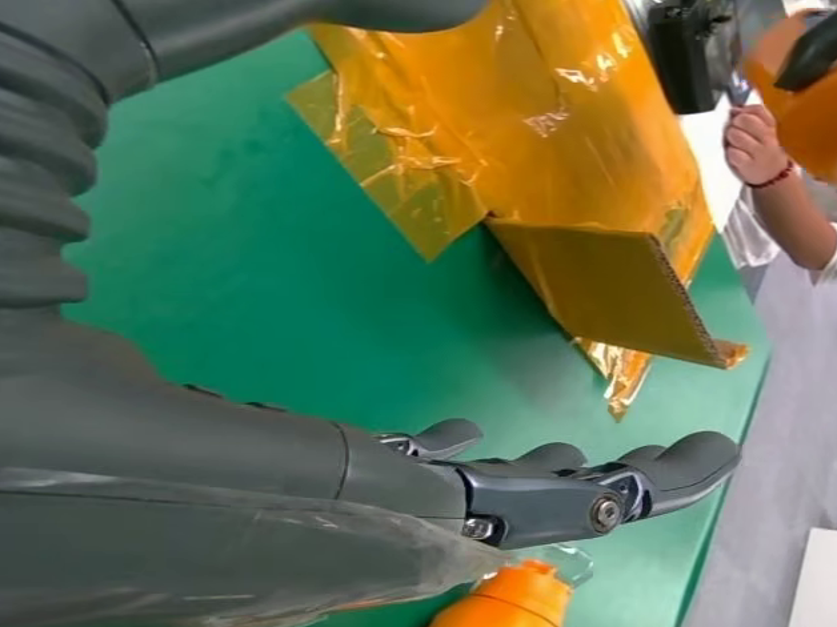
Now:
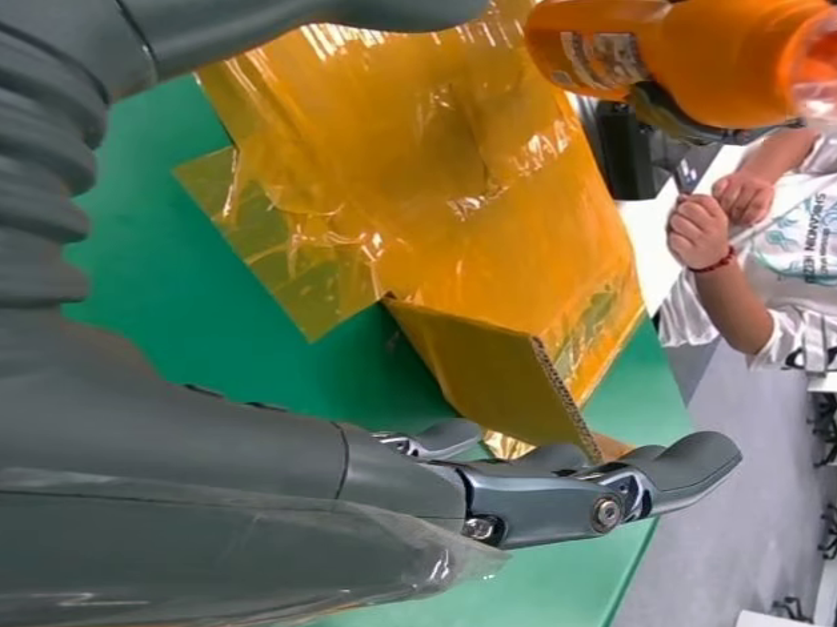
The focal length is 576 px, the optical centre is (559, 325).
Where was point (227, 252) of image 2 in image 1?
[344, 176]
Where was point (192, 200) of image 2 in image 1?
[306, 125]
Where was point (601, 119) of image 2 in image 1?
[655, 26]
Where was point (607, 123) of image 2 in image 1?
[660, 30]
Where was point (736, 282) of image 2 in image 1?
[797, 196]
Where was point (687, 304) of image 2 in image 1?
[744, 224]
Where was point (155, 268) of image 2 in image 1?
[285, 194]
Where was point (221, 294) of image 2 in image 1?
[345, 218]
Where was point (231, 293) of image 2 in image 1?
[352, 217]
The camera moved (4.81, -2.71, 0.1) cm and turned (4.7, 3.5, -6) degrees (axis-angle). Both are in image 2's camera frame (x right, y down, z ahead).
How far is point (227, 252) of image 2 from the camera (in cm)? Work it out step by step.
In image 1: (344, 176)
Lens distortion: small
With the camera's turn undone = (344, 176) rotated by (-4.7, -3.5, 6) degrees = (322, 199)
Parallax in x = 322 - 227 = 95 px
Pixels from centre = 322 - 559 = -237 px
Depth = (focal length * move right - pixels from centre * move ahead) / parallax = (576 * 4.81 - (-237) * 0.1) / 95 = (2770.56 - (-23.7)) / 95 = 2794.26 / 95 = 29.4 cm
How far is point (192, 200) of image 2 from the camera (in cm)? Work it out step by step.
In image 1: (306, 125)
Lens distortion: small
With the camera's turn undone = (306, 125) rotated by (-4.7, -3.5, 6) degrees = (291, 145)
Parallax in x = 291 - 192 = 99 px
Pixels from centre = 291 - 559 = -268 px
Depth = (focal length * move right - pixels from centre * move ahead) / parallax = (576 * 4.81 - (-268) * 0.1) / 99 = (2770.56 - (-26.8)) / 99 = 2797.36 / 99 = 28.3 cm
